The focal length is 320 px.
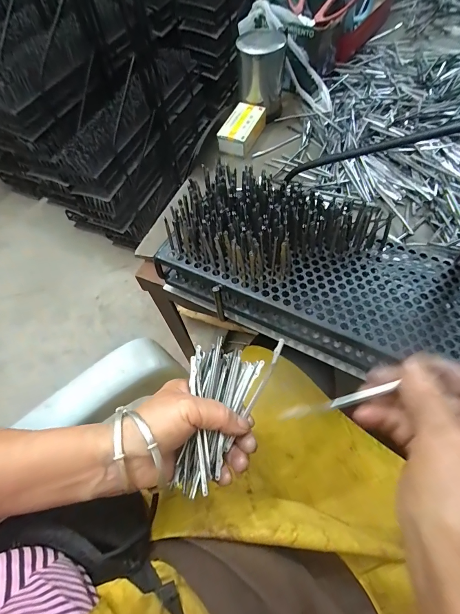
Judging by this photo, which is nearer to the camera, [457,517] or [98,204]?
[457,517]

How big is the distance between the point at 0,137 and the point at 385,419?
1.111m

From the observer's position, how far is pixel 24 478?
0.226 m

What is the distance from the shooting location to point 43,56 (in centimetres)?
74.2

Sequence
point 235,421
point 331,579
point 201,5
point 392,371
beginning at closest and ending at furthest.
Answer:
1. point 392,371
2. point 235,421
3. point 331,579
4. point 201,5

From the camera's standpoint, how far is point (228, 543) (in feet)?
0.874

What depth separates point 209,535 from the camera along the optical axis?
27.0cm

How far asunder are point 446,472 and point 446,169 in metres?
0.470

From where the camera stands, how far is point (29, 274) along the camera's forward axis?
3.510 feet

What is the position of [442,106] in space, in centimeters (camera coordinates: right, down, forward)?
(36.2, -34.1, 53.8)

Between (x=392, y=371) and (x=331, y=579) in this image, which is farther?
(x=331, y=579)

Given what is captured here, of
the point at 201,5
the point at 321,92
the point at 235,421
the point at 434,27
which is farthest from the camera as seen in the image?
the point at 201,5

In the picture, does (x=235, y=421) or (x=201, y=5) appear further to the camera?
(x=201, y=5)

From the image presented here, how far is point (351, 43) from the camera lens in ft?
1.989

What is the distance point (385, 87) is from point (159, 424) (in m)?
0.680

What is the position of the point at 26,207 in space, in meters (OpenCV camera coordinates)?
(-0.722, -0.353, 1.124)

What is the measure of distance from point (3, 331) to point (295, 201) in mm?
989

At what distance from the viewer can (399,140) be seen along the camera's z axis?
1.659ft

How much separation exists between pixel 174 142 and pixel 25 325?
0.736 m

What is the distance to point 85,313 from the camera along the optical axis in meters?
0.983

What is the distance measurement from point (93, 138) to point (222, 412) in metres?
0.808

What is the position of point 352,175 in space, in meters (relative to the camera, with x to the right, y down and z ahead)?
(0.190, -0.203, 0.488)

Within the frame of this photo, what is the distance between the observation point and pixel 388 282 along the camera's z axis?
32.5 centimetres
